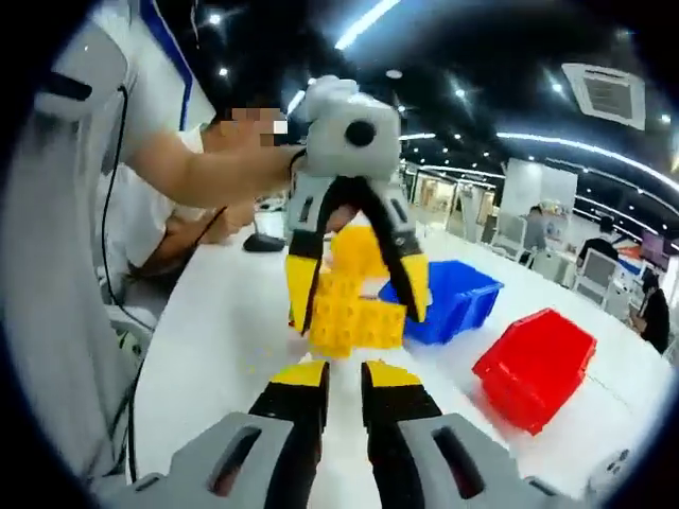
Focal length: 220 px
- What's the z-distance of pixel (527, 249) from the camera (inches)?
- 81.8 in
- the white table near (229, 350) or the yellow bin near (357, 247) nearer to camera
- The white table
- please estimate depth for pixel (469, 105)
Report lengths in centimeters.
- 257.3 cm
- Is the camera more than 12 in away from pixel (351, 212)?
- No
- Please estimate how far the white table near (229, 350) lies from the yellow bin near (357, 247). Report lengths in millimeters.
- 298 mm
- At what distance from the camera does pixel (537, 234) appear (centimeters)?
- 199.0 cm
